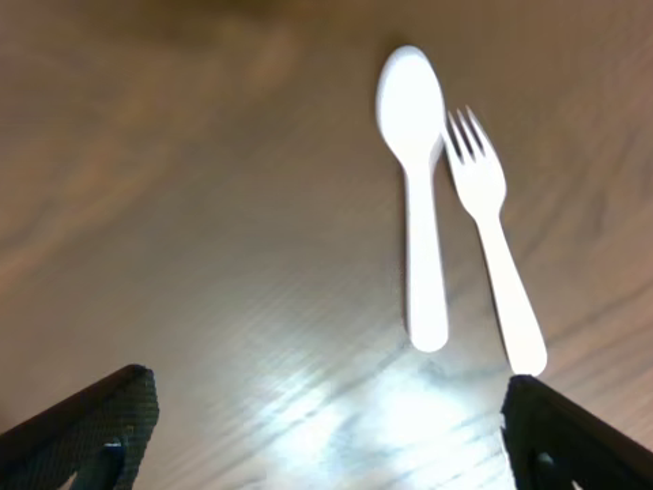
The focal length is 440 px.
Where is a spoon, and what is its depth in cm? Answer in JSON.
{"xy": [410, 108], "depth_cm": 22.4}
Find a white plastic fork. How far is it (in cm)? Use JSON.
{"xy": [474, 162], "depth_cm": 23.1}
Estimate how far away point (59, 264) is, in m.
0.232
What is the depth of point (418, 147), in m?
0.230
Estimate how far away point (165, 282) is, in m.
0.238
